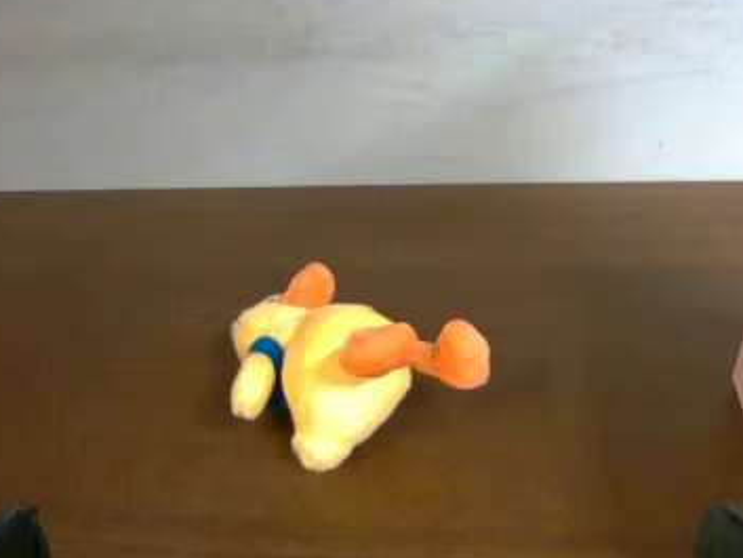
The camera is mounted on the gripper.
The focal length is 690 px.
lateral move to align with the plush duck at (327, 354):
left: 2.3 centimeters
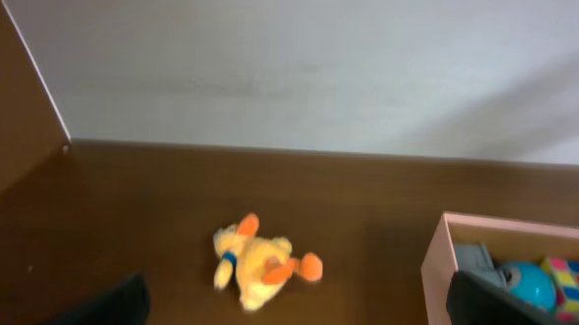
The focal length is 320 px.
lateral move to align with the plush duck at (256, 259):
left: 5.0 centimeters
